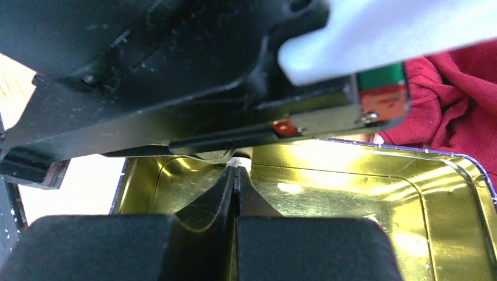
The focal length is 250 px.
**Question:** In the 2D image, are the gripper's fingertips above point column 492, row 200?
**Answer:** Yes.

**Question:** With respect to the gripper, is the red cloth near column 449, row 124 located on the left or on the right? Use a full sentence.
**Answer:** Compared with the jaws, the red cloth is off to the right.

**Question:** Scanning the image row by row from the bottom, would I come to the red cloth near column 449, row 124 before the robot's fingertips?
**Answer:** No.

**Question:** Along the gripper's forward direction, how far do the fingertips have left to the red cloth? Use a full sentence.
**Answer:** The remaining forward travel before the fingers are even with the red cloth is 4.9 in.

